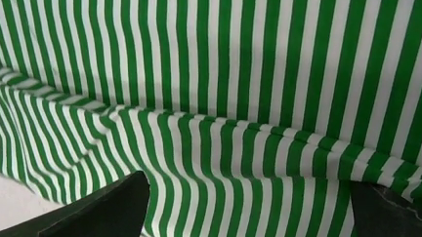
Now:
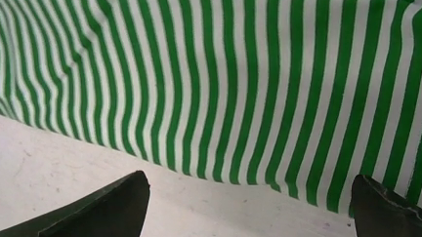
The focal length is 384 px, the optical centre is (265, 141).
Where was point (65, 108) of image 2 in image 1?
[79, 192]
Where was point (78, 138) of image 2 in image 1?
hidden
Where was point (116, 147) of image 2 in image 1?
hidden
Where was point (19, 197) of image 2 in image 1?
out of view
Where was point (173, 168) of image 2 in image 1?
out of view
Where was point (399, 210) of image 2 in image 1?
on the gripper
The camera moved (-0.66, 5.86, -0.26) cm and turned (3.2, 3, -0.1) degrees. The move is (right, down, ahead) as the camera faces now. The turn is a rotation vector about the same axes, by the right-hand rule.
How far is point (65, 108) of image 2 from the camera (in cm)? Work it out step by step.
Match in image 1: (79, 192)
Lens distortion: small
Corrected for the turn = (79, 192) rotated by (-3.2, -3, 0.1) degrees = (52, 215)
Parallax in y = 215 - 108 = 107 px
Pixels from centre = 215 - 141 = 74 px
Depth = (focal length * move down - pixels from centre * move ahead) / parallax = (384 * 5.86 - 74 * (-0.26)) / 107 = (2250.24 - (-19.24)) / 107 = 2269.48 / 107 = 21.2 cm
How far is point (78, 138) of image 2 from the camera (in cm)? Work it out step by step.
Match in image 1: hidden, so can't triangulate
Depth ~ 21.4 cm
